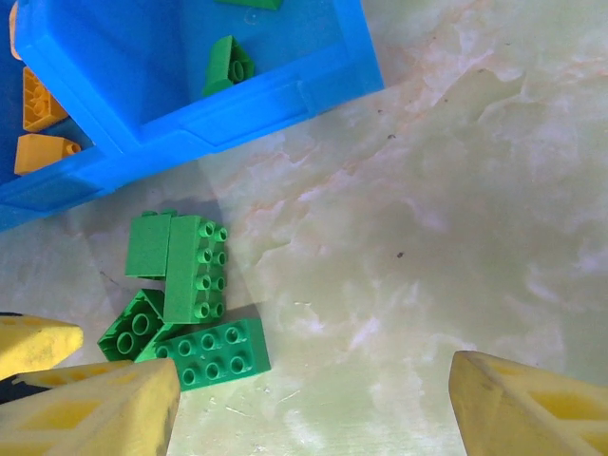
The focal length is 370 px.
- To slide the yellow-orange lego near (43,111) away from the green brick near (226,351), which way should I push it, left or right, from the camera's view?
a. right
b. left
- b.
- To make the green brick near (226,351)'s bounding box enclose the yellow-orange lego near (43,111) as well, do you extend it on the right or left side?
a. right
b. left
- b.
- If the camera moved only as far as the yellow-orange lego near (43,111) is away, would it still fall short of the green brick near (226,351)?
a. no
b. yes
- a.
